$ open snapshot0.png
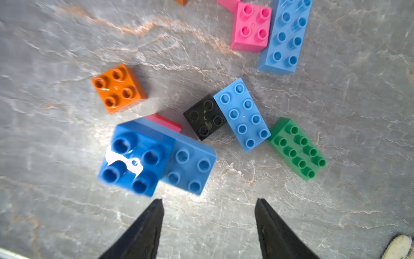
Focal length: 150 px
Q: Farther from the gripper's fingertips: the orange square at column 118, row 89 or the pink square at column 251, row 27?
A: the pink square
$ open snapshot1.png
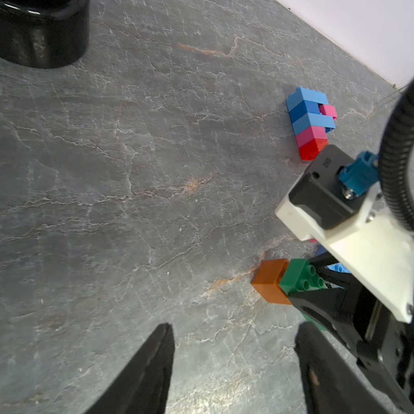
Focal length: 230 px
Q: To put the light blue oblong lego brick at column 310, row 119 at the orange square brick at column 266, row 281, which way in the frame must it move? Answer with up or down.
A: down
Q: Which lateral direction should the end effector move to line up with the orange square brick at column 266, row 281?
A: right
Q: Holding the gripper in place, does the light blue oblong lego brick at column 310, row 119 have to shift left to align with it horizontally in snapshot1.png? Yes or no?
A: yes
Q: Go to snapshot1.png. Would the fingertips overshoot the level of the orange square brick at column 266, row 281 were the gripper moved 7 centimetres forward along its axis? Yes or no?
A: no
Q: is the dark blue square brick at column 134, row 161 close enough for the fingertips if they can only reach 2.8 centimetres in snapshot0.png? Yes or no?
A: no
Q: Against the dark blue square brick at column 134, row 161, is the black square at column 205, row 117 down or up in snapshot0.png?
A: up
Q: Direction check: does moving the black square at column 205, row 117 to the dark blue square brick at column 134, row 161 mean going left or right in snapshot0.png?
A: left
